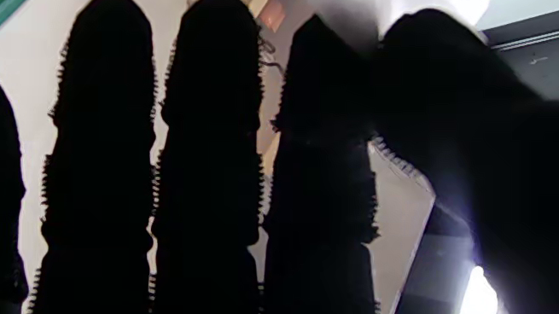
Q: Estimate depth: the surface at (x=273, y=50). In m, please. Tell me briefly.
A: In this image, the depth of the surface at (x=273, y=50) is roughly 0.918 m.
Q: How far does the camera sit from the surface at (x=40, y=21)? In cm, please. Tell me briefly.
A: The surface at (x=40, y=21) is at a depth of 65.7 cm.
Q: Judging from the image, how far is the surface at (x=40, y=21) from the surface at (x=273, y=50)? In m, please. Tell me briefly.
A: From the surface at (x=40, y=21) to the surface at (x=273, y=50) it is 0.439 m.
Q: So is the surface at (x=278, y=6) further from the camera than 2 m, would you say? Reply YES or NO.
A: NO
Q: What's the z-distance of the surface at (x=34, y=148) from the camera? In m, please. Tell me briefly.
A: The surface at (x=34, y=148) is at a depth of 0.645 m.
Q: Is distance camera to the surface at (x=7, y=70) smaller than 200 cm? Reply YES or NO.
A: YES
